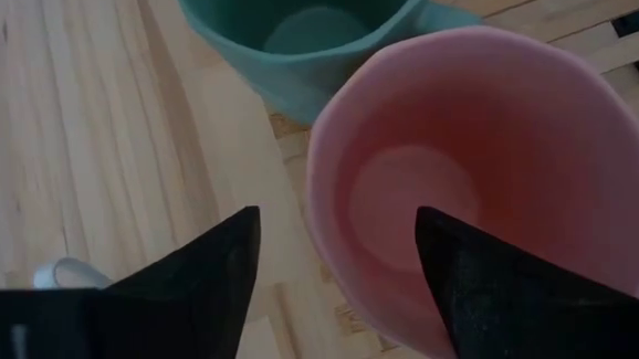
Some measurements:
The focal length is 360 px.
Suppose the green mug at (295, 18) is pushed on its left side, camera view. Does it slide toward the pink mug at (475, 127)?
yes
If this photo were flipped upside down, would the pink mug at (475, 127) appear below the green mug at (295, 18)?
no
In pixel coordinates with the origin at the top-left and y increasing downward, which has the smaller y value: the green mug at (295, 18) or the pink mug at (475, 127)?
the green mug
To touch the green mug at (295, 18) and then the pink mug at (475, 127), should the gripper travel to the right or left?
right
